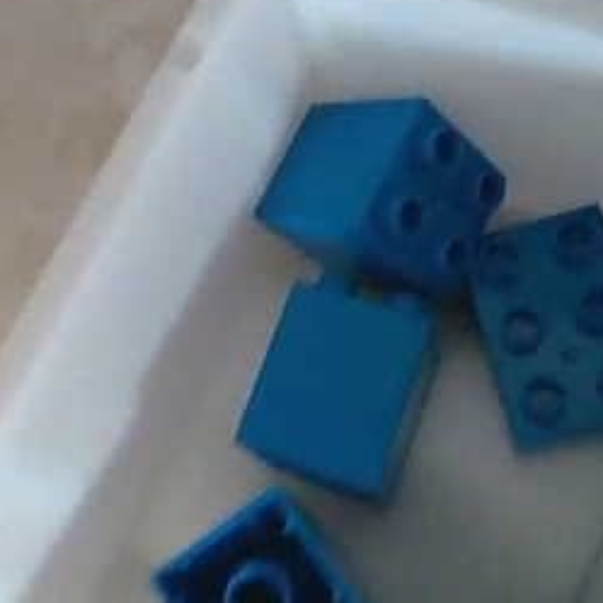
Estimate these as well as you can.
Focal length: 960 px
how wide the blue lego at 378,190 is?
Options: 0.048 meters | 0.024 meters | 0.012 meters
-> 0.048 meters
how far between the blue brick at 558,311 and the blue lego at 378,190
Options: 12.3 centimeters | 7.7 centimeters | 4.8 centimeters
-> 4.8 centimeters
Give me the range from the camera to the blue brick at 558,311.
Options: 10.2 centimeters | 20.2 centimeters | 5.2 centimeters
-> 20.2 centimeters
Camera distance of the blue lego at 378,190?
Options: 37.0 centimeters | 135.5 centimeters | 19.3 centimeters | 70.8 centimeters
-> 19.3 centimeters
